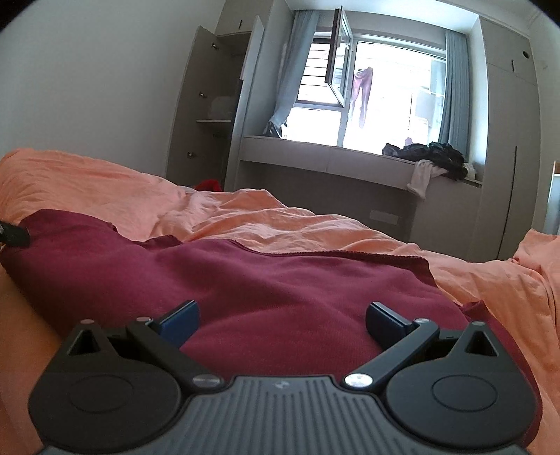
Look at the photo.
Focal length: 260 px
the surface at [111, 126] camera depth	134 cm
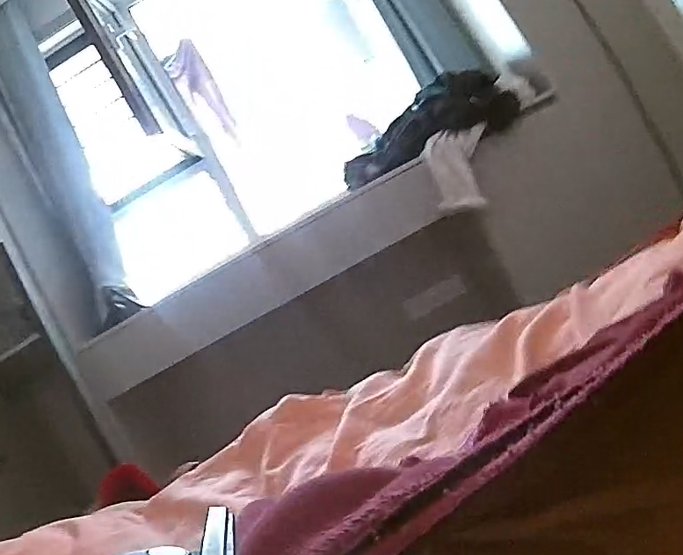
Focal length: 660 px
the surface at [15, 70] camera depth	253 cm
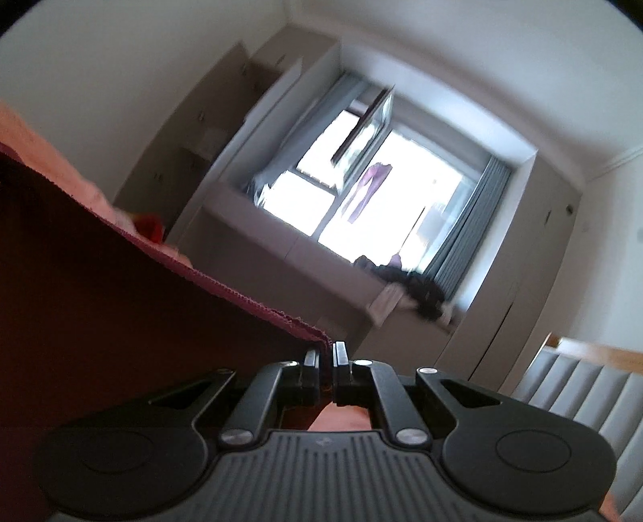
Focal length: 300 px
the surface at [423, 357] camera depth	174 cm
